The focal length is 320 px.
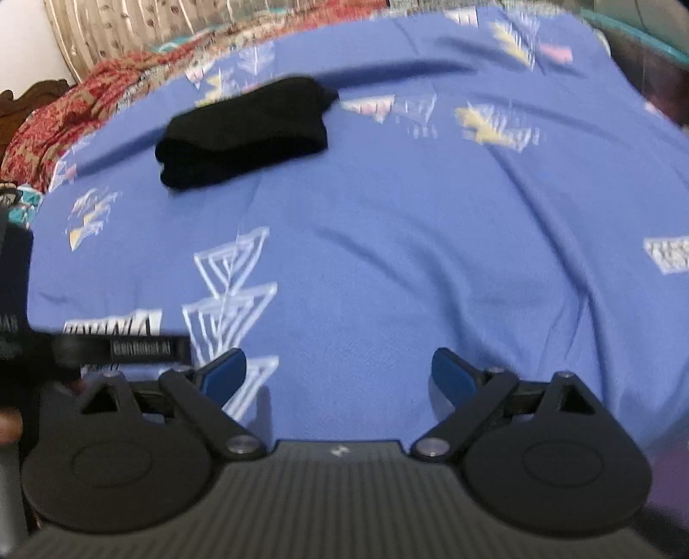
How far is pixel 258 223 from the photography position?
283 millimetres

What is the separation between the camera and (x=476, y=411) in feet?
0.220

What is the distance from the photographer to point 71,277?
31.1 centimetres

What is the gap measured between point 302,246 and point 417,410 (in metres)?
0.147

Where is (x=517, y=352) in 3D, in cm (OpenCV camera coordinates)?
(9.8, 4.2, 15.2)

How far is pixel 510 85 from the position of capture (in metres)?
0.390

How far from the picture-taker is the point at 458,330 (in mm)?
168

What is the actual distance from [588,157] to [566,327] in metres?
0.219

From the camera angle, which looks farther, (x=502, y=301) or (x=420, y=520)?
(x=502, y=301)

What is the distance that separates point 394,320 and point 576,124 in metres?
0.350

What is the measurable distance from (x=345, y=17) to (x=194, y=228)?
576 millimetres

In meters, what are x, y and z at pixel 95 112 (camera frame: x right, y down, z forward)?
(-0.757, -0.511, 0.691)

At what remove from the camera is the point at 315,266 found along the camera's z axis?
22.9 centimetres

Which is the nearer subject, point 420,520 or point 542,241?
point 420,520

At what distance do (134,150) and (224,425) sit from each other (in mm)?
706

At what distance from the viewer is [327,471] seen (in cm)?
5.0

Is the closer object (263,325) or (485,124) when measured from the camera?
(263,325)

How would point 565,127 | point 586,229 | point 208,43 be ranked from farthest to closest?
point 208,43
point 565,127
point 586,229

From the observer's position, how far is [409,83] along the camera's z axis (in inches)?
17.86

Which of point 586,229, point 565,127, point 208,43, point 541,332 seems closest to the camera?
point 541,332

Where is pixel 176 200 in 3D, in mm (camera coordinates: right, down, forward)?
(-206, -97, 367)

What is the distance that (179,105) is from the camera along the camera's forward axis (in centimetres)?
53.5

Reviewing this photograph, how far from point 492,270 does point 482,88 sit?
37.0 cm
